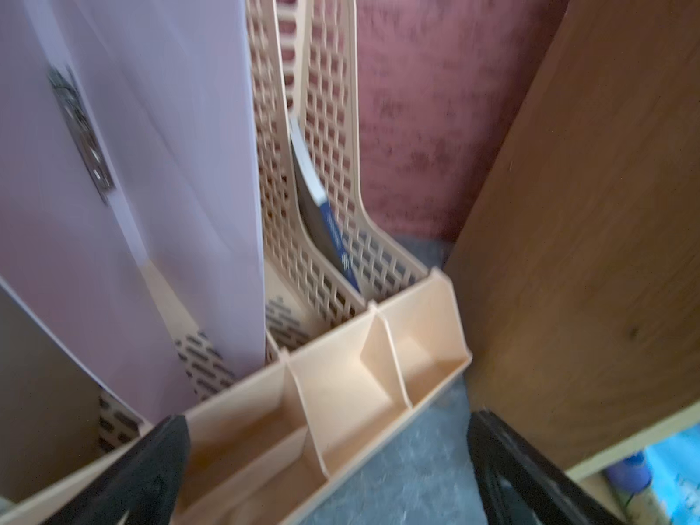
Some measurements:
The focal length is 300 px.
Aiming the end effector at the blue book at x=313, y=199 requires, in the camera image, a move up.
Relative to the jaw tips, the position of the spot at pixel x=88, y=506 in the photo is lower.
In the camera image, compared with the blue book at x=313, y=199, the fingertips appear lower.
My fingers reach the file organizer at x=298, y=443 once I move 20mm to the left, 96mm down and 57mm forward.
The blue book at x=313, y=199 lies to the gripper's left.
